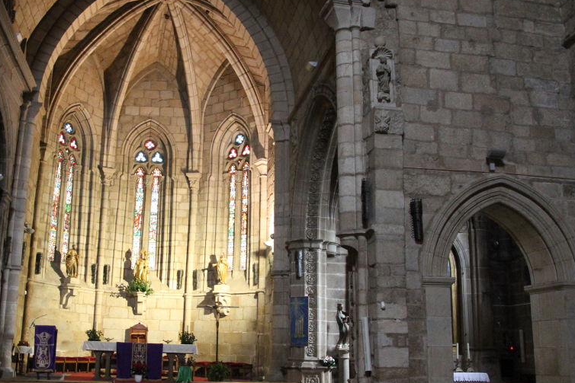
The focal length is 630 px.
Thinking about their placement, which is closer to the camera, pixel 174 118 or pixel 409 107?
pixel 409 107

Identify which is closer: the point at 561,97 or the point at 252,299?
the point at 561,97

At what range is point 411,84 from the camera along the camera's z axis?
10.6 m

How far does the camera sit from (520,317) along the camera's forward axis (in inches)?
574

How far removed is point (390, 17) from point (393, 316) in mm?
4955

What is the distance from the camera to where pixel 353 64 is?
415 inches

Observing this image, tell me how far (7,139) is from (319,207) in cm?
744

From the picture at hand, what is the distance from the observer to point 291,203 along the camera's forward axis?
15.6 metres

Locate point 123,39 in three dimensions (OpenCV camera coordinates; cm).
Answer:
(-563, -522, 2139)

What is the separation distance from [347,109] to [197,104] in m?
12.8

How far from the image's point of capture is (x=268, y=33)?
55.8ft

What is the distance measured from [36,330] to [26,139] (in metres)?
4.76

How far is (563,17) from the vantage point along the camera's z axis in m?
11.5

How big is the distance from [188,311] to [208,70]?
8.53m

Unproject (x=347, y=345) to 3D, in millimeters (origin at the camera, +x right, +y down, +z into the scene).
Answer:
(1379, 3583, 14791)

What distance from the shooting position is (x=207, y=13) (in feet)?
66.1

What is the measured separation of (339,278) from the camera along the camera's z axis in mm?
15532

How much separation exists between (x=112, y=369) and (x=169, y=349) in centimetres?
541

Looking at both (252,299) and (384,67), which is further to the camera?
(252,299)

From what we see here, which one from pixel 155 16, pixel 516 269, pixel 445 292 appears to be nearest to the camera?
pixel 445 292

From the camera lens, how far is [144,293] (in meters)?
21.1

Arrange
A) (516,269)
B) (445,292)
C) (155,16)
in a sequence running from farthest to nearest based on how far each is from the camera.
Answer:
(155,16), (516,269), (445,292)

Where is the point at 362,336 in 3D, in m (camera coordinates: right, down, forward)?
(1.13, 2.20, 9.64)
